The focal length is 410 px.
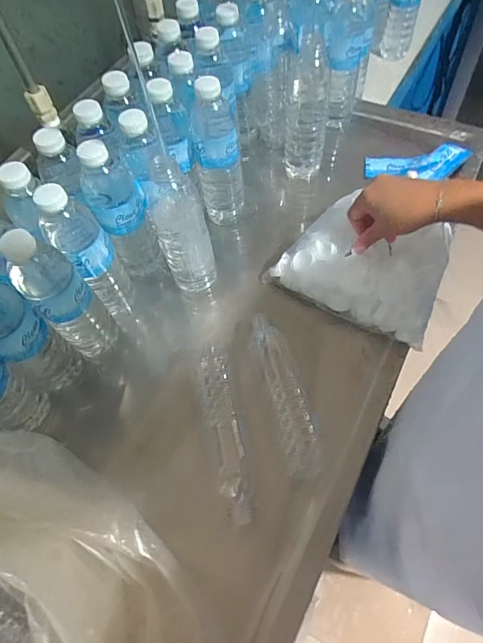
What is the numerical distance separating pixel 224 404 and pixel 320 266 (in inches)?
8.98

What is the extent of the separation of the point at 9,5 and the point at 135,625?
2.661ft

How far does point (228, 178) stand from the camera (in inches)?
23.93

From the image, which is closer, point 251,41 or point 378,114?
point 251,41

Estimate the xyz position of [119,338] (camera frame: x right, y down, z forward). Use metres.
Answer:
(-0.171, 0.024, 0.587)

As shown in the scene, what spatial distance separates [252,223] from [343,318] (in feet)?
0.765

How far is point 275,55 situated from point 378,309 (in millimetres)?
450

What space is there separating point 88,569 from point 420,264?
0.493 metres

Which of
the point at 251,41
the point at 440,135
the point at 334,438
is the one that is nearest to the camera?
the point at 334,438

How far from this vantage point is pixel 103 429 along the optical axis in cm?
58.1

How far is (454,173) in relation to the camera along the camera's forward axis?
67.6cm

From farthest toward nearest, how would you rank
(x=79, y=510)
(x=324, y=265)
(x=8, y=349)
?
(x=324, y=265)
(x=8, y=349)
(x=79, y=510)

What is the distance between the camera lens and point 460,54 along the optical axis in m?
1.370

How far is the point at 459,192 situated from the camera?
435 millimetres

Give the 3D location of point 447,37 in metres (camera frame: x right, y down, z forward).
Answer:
(0.635, -0.872, 1.268)

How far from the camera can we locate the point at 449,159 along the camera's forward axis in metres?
0.682

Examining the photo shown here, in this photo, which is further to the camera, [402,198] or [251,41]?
[251,41]

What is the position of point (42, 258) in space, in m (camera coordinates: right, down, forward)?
(-0.198, -0.063, 0.423)

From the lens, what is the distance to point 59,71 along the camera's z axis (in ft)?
2.310

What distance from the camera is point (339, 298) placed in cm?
53.7

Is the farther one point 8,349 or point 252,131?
point 252,131

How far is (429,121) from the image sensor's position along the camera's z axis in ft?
2.431

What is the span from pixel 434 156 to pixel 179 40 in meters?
0.436
